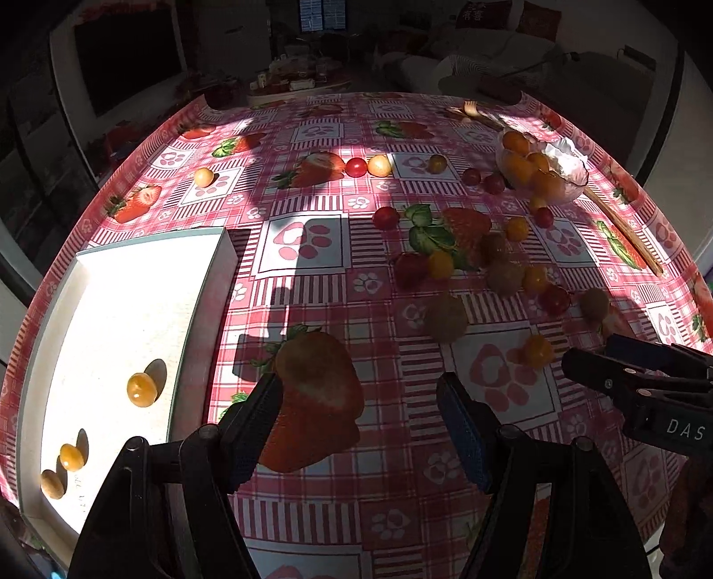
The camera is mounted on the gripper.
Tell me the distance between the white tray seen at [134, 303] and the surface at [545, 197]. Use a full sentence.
The distance of the white tray seen at [134, 303] from the surface at [545, 197] is about 404 millimetres.
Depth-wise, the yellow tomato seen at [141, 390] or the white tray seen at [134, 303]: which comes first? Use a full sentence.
Comparing how far the yellow tomato seen at [141, 390] and the white tray seen at [134, 303] are from the camera, the nearer is the yellow tomato.
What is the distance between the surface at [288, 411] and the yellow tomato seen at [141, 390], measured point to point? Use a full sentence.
The actual distance between the surface at [288, 411] and the yellow tomato seen at [141, 390] is close to 93 millimetres.
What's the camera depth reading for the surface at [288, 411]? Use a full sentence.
The depth of the surface at [288, 411] is 139 millimetres.
